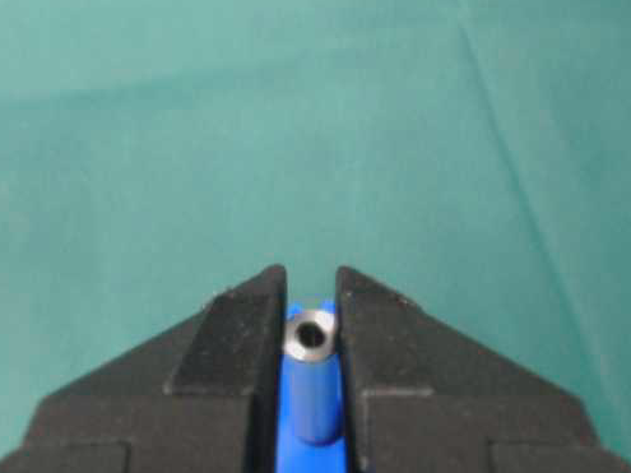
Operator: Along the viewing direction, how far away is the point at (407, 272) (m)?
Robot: about 0.272 m
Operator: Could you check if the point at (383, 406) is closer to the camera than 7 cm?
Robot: nope
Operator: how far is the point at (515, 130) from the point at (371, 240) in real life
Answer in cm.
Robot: about 6.9 cm
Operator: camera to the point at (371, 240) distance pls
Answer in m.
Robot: about 0.279 m
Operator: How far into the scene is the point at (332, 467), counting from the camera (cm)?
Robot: about 19.6 cm
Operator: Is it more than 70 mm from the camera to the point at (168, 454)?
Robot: yep
